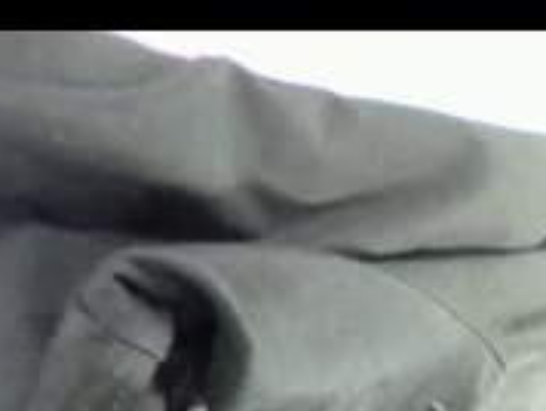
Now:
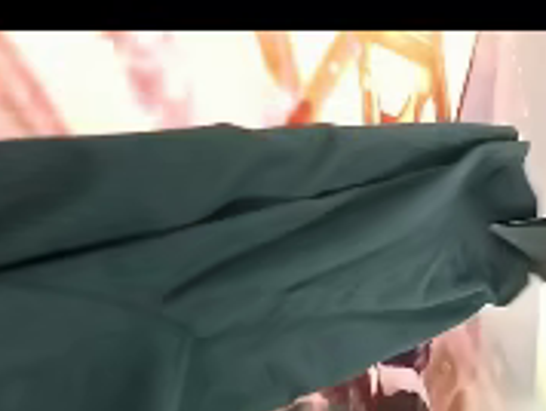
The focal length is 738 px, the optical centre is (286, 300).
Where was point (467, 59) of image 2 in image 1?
out of view
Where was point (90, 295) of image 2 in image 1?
[436, 290]
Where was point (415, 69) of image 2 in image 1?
out of view
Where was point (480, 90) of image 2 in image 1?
out of view
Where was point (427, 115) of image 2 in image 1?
out of view
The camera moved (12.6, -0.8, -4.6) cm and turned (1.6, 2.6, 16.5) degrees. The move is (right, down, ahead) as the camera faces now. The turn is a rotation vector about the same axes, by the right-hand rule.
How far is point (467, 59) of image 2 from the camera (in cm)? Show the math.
In image 1: out of view, so can't triangulate
Estimated depth ≈ 64.0 cm
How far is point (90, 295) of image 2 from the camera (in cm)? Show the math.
In image 1: (436, 290)
Lens distortion: small
Corrected for the turn = (436, 290) rotated by (-1.6, -2.6, -16.5) degrees = (396, 273)
Disparity in x = 396 - 90 = 306 px
Pixels from centre = 396 - 286 = 110 px
Depth = (focal length × move right - pixels from centre × move ahead) / disparity = (738 × 12.6 - 110 × (-4.6)) / 306 = (9298.8 - (-506)) / 306 = 9804.8 / 306 = 32.0 cm
